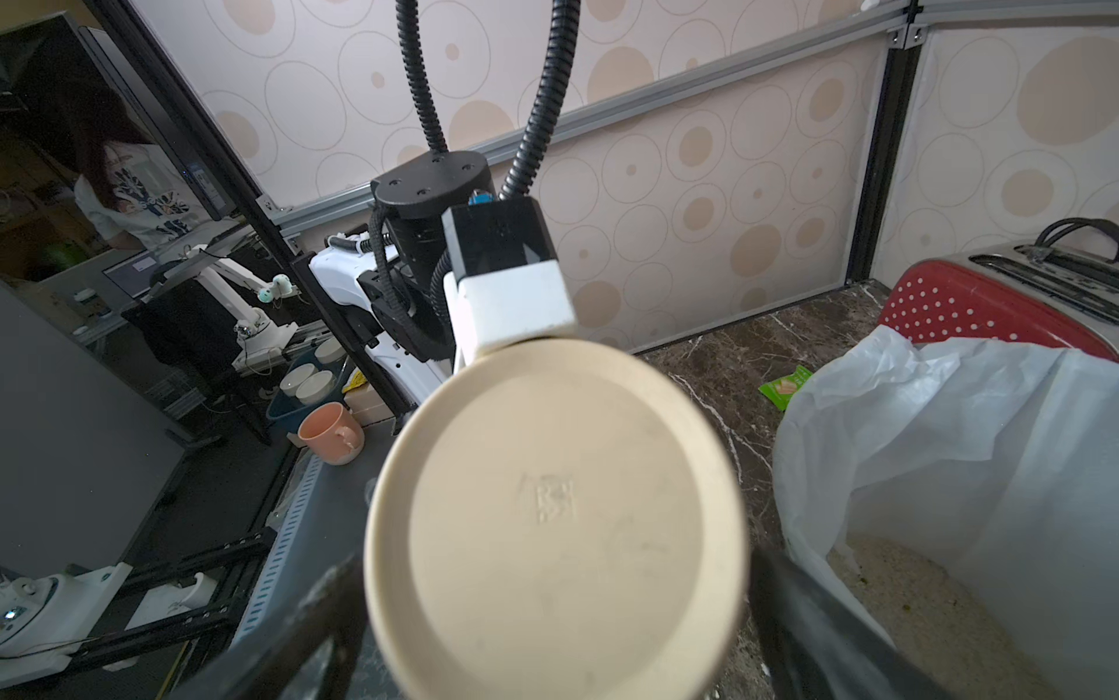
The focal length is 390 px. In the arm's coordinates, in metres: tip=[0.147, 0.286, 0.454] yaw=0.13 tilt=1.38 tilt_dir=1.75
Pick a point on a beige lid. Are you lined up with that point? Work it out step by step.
Beige lid: pixel (557, 528)
Where the gripper would land if lowered vertically: (560, 571)
Gap right in the image ≈ 0.005 m
Gap up in the image ≈ -0.002 m
Image right, in the arm's axes = (cos(yaw), sin(yaw)) = (cos(0.13), sin(0.13)) = (0.992, 0.130)
Image up, in the arm's axes = (-sin(yaw), cos(yaw)) = (-0.130, 0.992)
Move = gap right · image right + gap up · image up = 0.005 · (0.992, 0.130) + (-0.002) · (-0.130, 0.992) = (0.005, -0.001) m
Goal = tip + move = (0.147, 0.286) + (0.005, -0.001) = (0.152, 0.285) m
Distance to move = √(0.005² + (-0.001)²) = 0.005 m
Lined up (within 0.02 m)? 0.005 < 0.02, so yes
